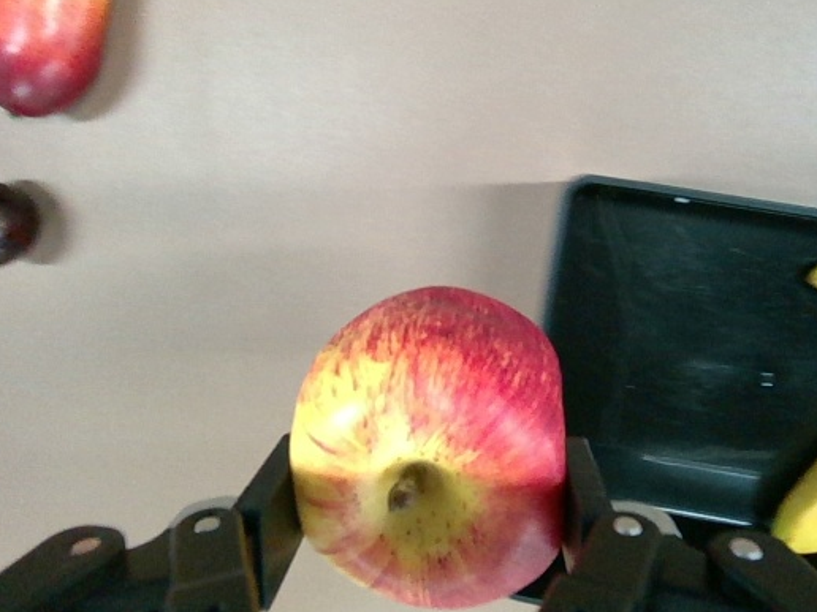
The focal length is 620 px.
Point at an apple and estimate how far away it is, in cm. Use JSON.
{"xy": [429, 426], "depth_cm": 12.8}
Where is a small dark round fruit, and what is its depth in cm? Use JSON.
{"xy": [0, 220], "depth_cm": 40.0}
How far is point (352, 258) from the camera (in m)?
0.423
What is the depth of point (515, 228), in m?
0.407
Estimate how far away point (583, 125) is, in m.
0.390
